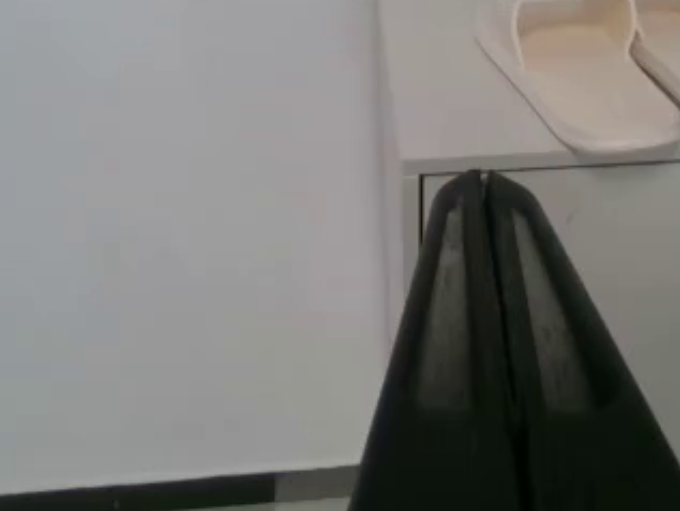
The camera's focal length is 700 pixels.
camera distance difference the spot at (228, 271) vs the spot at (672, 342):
256mm
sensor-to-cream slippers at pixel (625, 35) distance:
330mm
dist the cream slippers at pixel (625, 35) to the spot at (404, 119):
124mm
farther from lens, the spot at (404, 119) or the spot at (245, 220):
the spot at (245, 220)
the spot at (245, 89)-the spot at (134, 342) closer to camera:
the spot at (245, 89)
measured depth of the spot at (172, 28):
500mm
